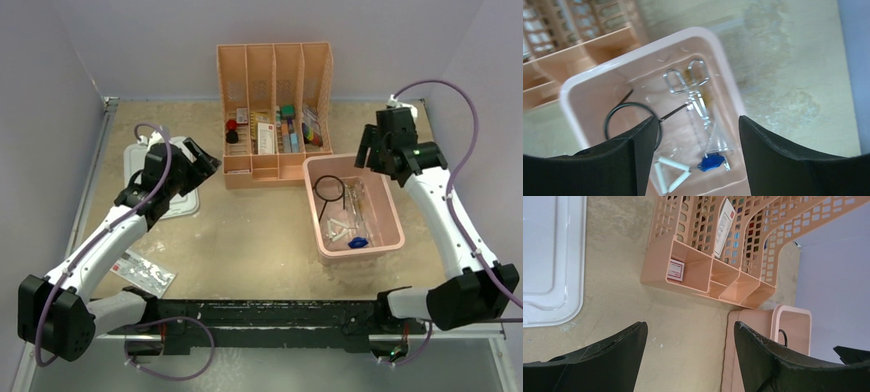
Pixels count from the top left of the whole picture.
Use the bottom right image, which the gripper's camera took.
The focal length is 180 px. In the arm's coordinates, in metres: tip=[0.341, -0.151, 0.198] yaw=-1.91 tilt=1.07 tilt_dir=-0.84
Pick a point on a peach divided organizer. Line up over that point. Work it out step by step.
Peach divided organizer: at (658, 273)
Spot straight below the gripper: (619, 314)
Offset right in the picture ≈ 0.033 m
Offset up in the picture ≈ 0.063 m
Picture right, in the arm's axes = (cos(yaw), sin(yaw)) = (cos(-1.91), sin(-1.91)) = (-0.333, -0.943)
Picture up, in the arm's axes = (-sin(yaw), cos(yaw)) = (0.943, -0.333)
Move = offset right · picture right + offset up · picture up = 0.033 · (-0.333, -0.943) + 0.063 · (0.943, -0.333) = (0.048, -0.052) m
Goal = tip + move = (0.341, -0.151) + (0.048, -0.052) = (0.389, -0.203) m
Distance to move = √(0.048² + (-0.052)²) = 0.071 m
Lined up already (within 0.02 m)? 0.071 ≥ 0.02, so no
